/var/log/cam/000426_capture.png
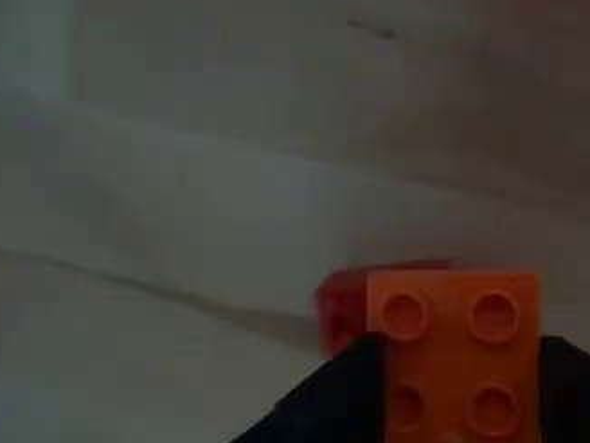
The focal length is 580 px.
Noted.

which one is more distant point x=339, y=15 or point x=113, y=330 Looking at point x=339, y=15 and point x=113, y=330, the one further back is point x=113, y=330.
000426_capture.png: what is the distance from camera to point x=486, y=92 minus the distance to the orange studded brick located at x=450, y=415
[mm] How much farther point x=486, y=92 is than the orange studded brick located at x=450, y=415 from the camera: 48 mm.
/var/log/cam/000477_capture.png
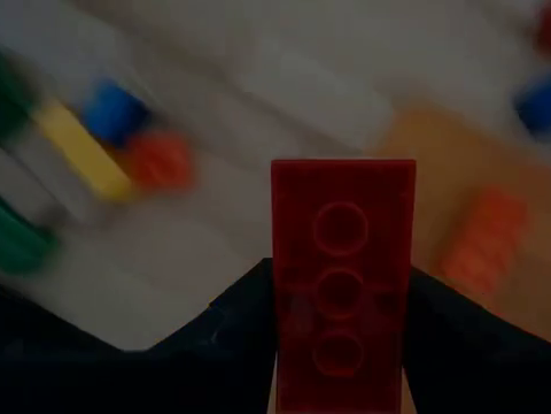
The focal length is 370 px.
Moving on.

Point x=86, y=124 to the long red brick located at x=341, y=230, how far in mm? Point x=86, y=124 and the long red brick located at x=341, y=230 are 210 mm apart.
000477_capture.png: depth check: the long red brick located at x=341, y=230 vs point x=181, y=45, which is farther Depth comparison of the long red brick located at x=341, y=230 and point x=181, y=45: the farther is point x=181, y=45.
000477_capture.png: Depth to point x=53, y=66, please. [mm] The range from the camera to point x=53, y=66 is 272 mm.
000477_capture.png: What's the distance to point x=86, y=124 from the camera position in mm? The camera is separated from point x=86, y=124 by 238 mm.
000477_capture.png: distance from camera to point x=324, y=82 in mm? The estimated depth of point x=324, y=82 from the camera is 259 mm.
